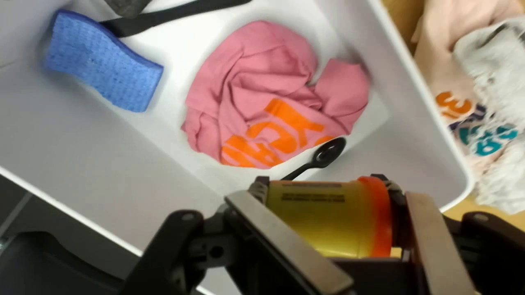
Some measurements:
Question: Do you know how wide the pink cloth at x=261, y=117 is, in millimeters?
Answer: About 188 millimeters, judging by the image.

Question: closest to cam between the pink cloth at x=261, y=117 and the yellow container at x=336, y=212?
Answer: The closer one is the yellow container.

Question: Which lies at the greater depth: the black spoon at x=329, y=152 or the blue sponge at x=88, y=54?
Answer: The black spoon is more distant.

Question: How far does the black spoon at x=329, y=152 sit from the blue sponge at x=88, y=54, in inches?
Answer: Straight line: 12.4 inches.

